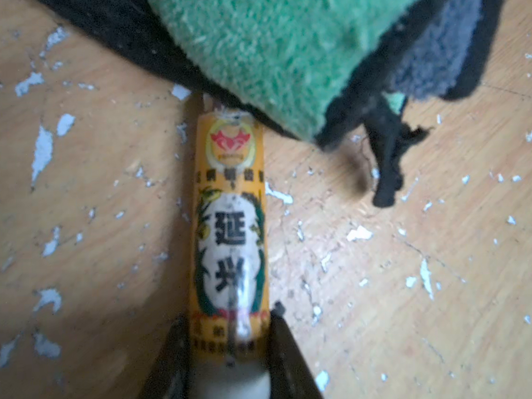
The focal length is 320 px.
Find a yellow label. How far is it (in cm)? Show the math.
Location: (229, 266)
Endpoints: (193, 237), (264, 235)
Size in pixels = √((264 − 193)² + (237 − 235)²) = 71 px
Real size ≈ 1.9 cm
Distance from the camera = focal length × real size / size in pixels = 320 × 1.9 / 71 = 8.6 cm
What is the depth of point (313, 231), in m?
0.113
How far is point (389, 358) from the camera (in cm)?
11.5
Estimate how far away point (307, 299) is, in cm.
10.9
